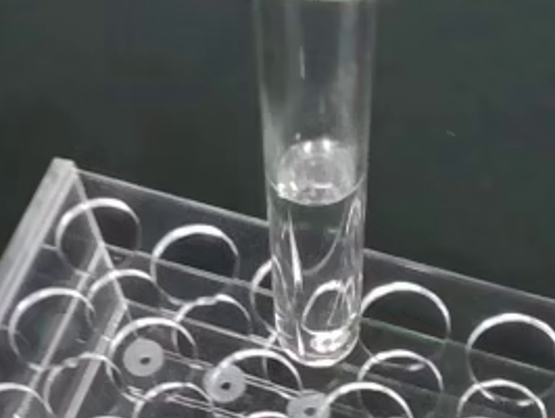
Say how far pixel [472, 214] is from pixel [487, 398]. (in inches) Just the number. 2.4
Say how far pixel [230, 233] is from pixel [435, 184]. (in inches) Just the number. 3.9
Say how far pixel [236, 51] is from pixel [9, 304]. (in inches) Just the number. 5.9
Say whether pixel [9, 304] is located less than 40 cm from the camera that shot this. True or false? True
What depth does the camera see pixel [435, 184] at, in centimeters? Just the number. 36.7
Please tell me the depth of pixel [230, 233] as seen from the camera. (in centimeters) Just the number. 28.5
